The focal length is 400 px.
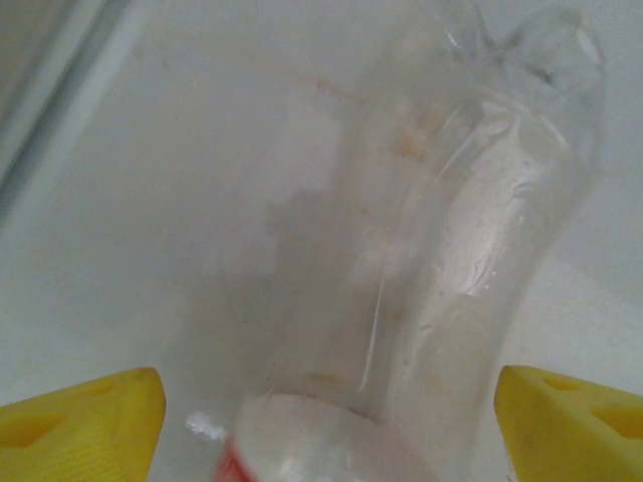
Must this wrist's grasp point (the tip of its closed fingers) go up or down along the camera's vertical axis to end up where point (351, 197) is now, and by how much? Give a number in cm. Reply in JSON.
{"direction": "up", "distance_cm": 4.9}

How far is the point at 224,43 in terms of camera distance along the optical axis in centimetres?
13.0

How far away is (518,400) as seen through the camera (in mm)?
84

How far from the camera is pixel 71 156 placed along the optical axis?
130mm

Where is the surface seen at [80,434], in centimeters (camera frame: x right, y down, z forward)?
(-4.0, 3.2, 6.4)

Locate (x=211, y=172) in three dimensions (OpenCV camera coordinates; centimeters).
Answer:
(-3.7, -2.3, 13.2)

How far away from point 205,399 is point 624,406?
0.388ft

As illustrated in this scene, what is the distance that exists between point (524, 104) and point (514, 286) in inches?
2.47

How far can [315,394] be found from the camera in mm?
137

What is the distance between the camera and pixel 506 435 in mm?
90

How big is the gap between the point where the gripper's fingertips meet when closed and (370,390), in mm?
50

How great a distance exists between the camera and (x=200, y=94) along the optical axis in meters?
0.130

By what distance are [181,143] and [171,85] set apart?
0.062ft

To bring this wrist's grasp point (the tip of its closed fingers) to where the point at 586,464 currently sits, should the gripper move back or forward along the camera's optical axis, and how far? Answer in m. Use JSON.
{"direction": "back", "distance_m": 0.030}

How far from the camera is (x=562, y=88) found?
0.440 feet

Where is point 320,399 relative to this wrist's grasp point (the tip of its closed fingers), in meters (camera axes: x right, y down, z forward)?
(-0.002, 0.020, 0.043)

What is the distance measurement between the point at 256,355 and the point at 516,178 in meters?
0.109

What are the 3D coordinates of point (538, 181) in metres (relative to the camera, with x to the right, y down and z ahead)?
(0.075, -0.020, 0.136)

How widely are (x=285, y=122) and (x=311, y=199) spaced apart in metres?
0.027

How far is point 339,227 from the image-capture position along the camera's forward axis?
13.4 centimetres

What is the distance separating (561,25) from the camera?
13.3 centimetres

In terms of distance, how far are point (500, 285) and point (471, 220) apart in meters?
0.025
